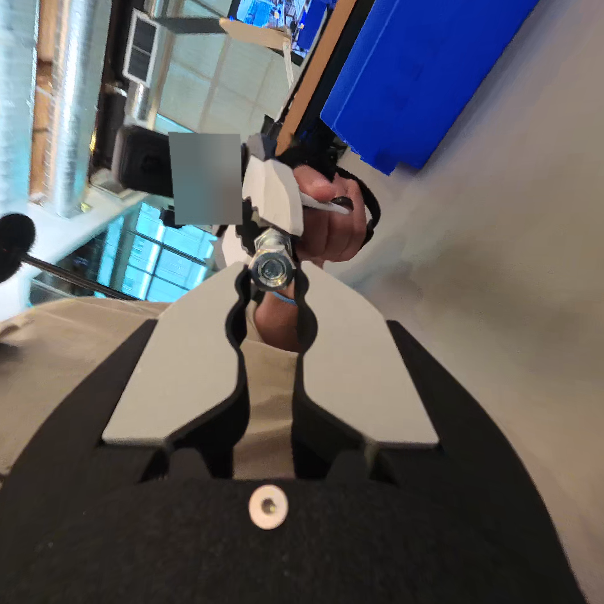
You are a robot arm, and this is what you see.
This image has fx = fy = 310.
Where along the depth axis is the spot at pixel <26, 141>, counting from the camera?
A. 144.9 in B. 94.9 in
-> B
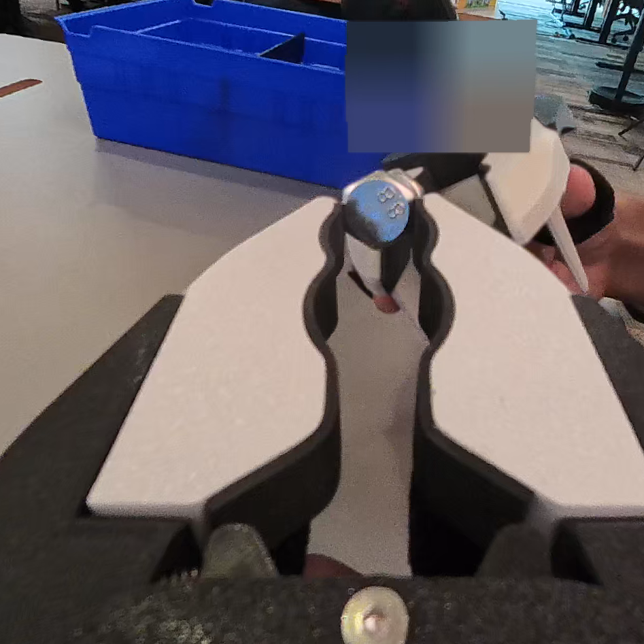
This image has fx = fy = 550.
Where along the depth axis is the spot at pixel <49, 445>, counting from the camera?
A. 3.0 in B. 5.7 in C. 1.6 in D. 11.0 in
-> A
